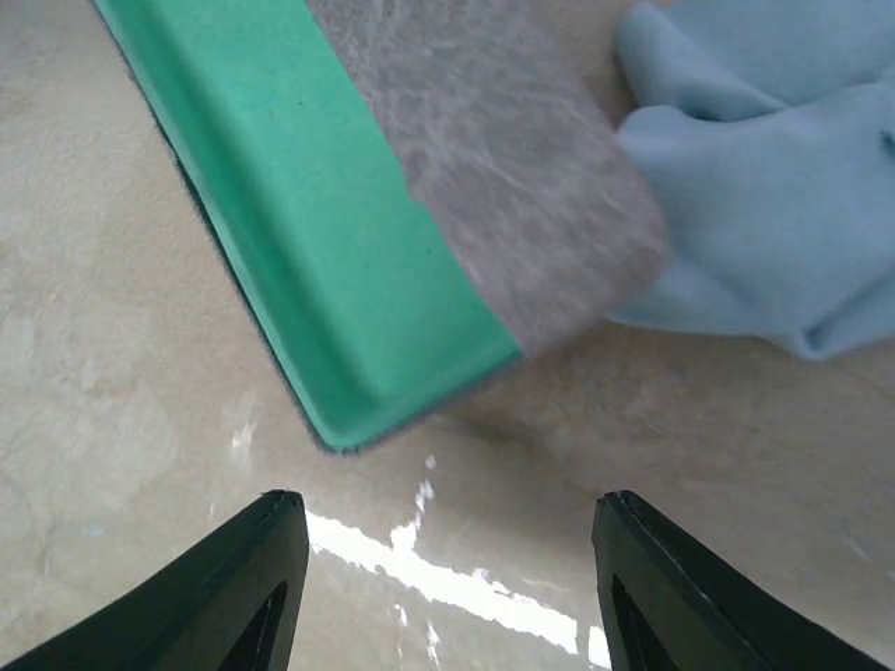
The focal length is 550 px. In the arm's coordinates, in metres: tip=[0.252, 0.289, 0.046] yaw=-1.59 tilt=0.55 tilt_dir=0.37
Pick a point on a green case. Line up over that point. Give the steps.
Green case: pixel (378, 327)
Spot straight below the gripper: (486, 479)
Gap right in the image ~ -0.027 m
Gap up in the image ~ 0.035 m
Image right, in the arm's axes = (cos(yaw), sin(yaw)) = (cos(-1.59), sin(-1.59)) = (-0.019, -1.000)
Image up, in the arm's axes = (-sin(yaw), cos(yaw)) = (1.000, -0.019)
Move = gap right * image right + gap up * image up = -0.027 * (-0.019, -1.000) + 0.035 * (1.000, -0.019) = (0.036, 0.026) m
Target = tip + move = (0.252, 0.289) + (0.036, 0.026) = (0.288, 0.315) m
Length of the move = sqrt(0.036**2 + 0.026**2) = 0.044 m
Lined up to begin with (within 0.02 m)? 0.044 >= 0.02, so no
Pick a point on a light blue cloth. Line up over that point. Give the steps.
Light blue cloth: pixel (760, 139)
Spot straight below the gripper: (486, 479)
Gap right in the image ~ 0.056 m
Gap up in the image ~ 0.069 m
Image right, in the arm's axes = (cos(yaw), sin(yaw)) = (cos(-1.59), sin(-1.59)) = (-0.019, -1.000)
Image up, in the arm's axes = (-sin(yaw), cos(yaw)) = (1.000, -0.019)
Move = gap right * image right + gap up * image up = 0.056 * (-0.019, -1.000) + 0.069 * (1.000, -0.019) = (0.068, -0.057) m
Target = tip + move = (0.252, 0.289) + (0.068, -0.057) = (0.320, 0.232) m
Length of the move = sqrt(0.068**2 + (-0.057)**2) = 0.089 m
Lined up to begin with (within 0.02 m)? 0.089 >= 0.02, so no
